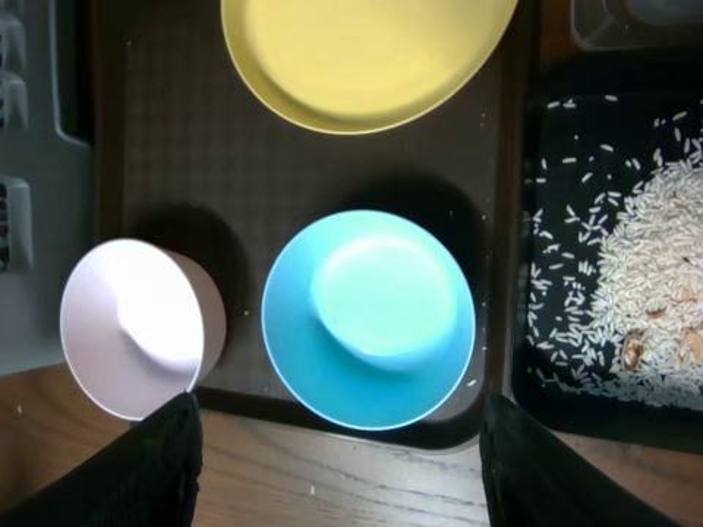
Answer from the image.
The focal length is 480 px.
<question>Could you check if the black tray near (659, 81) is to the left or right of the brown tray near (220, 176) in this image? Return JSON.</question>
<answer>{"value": "right"}</answer>
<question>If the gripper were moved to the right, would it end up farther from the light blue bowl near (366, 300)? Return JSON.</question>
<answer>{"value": false}</answer>
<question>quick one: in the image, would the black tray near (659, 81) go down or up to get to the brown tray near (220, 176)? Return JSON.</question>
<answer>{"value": "down"}</answer>
